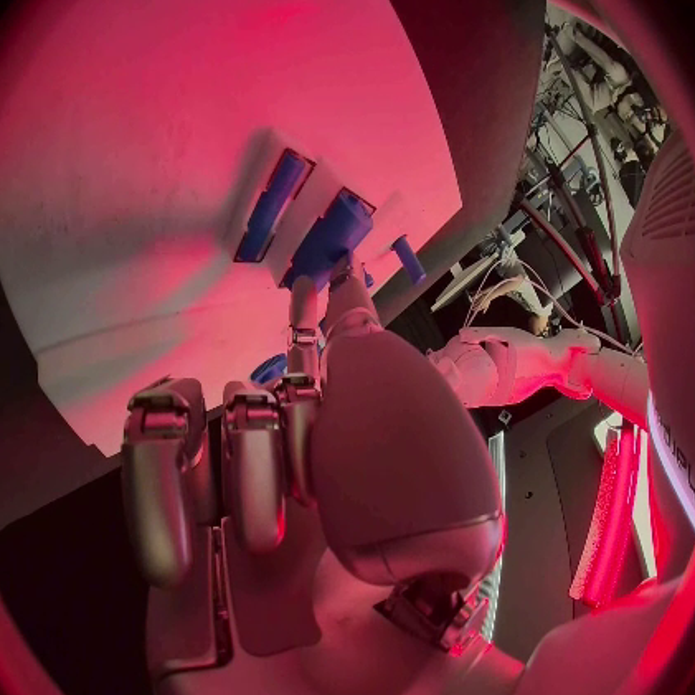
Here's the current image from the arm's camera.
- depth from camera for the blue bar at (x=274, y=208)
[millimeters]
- I'd estimate 98 mm.
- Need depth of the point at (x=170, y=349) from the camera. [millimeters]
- 139 mm, roughly.
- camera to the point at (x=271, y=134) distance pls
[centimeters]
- The depth is 7.7 cm.
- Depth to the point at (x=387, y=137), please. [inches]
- Around 4.4 in.
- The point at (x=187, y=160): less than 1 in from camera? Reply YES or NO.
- NO.
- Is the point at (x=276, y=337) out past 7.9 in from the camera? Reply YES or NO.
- YES.
